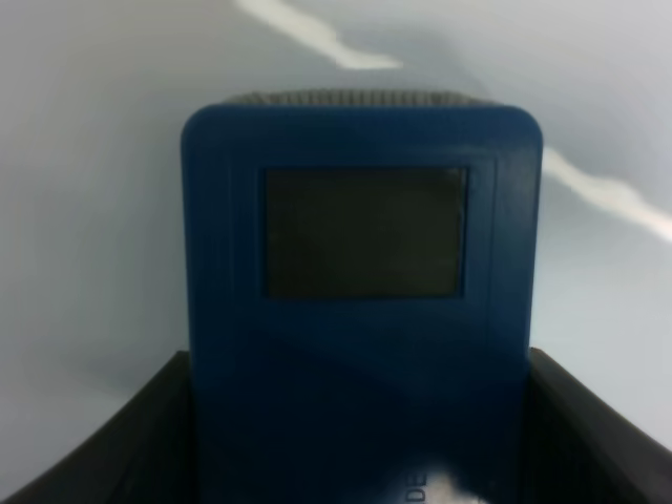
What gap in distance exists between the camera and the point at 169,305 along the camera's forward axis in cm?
13.6

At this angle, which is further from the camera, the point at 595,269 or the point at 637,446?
the point at 595,269

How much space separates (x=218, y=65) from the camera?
0.13 metres

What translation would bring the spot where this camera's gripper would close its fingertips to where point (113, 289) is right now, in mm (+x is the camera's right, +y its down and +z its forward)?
(-51, -24, 15)

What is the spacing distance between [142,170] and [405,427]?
0.07 metres

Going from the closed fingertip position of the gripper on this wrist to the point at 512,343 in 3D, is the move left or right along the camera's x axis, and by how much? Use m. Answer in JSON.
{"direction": "right", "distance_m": 0.026}

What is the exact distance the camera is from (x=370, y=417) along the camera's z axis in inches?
4.36

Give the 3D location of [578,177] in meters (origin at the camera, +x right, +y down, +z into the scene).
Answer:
(0.051, -0.016, 0.134)

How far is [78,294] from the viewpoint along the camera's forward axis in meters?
0.14

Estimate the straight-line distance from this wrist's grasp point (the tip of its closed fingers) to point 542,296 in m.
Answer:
0.05

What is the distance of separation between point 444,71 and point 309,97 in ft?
0.09

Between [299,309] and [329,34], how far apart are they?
0.06m

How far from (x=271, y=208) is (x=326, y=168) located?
1.1 centimetres

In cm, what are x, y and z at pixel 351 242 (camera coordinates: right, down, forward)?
(0.3, -0.2, 10.5)

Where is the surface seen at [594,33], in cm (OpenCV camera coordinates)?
(5.2, -4.5, 12.8)

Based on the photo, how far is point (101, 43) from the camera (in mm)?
125

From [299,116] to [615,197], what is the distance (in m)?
0.07

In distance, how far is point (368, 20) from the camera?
0.413 feet

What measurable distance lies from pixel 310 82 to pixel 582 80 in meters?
0.06

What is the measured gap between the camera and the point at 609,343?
0.461 ft

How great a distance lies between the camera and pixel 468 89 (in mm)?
130

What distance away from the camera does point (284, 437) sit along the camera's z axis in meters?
0.11
